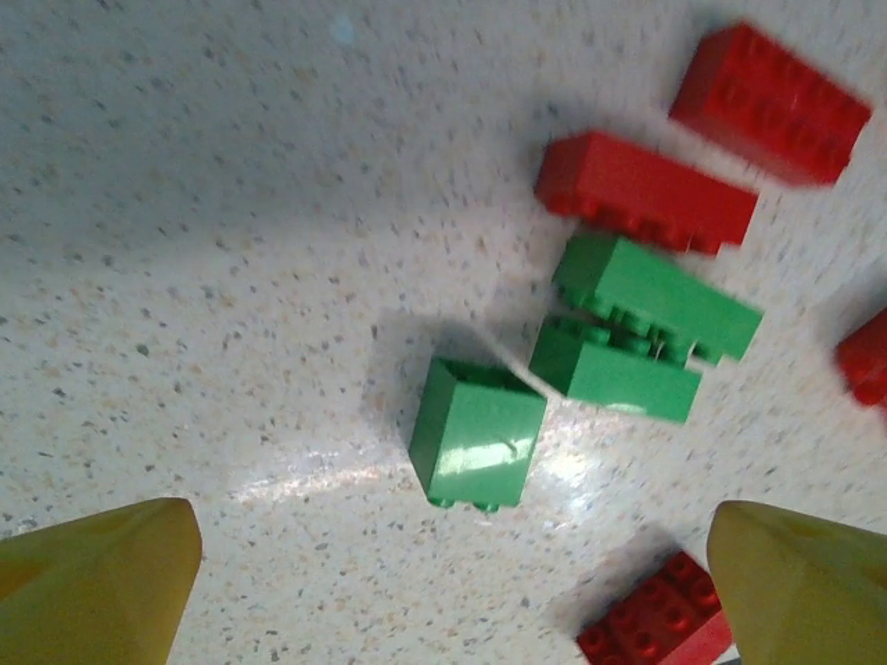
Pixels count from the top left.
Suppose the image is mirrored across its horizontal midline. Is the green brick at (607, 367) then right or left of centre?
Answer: right
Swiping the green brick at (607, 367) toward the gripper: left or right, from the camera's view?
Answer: left
